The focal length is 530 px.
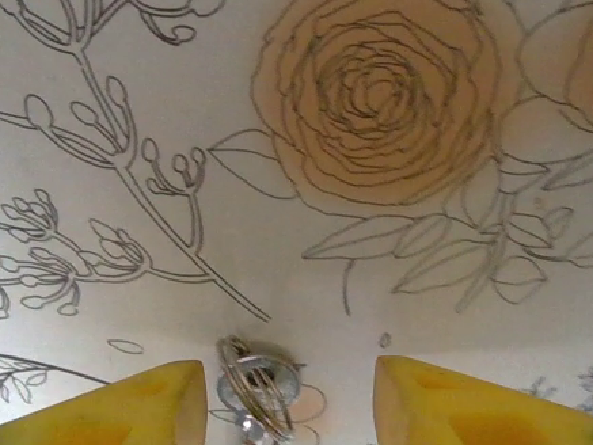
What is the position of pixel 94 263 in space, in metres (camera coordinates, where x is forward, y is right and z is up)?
(0.096, -0.037, -0.007)

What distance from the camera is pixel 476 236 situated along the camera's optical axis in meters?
0.091

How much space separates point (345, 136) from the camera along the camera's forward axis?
8.3 cm

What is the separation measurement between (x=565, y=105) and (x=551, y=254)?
1.04 inches

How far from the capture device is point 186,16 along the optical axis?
7.5cm

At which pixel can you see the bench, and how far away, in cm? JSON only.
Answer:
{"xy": [49, 196], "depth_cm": 9.0}

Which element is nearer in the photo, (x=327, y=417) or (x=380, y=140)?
(x=380, y=140)

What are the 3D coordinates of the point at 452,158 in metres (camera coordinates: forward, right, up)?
(0.084, 0.025, 0.010)

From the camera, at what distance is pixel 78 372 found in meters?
0.109

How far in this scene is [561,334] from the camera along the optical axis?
0.328 feet

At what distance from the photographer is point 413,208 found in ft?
0.290

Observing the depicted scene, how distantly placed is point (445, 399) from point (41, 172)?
0.073 meters

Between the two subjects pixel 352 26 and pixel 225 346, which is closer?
pixel 352 26

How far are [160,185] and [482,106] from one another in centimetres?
5.3

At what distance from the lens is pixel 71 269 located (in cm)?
9.7

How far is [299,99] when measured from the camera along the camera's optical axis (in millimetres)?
80
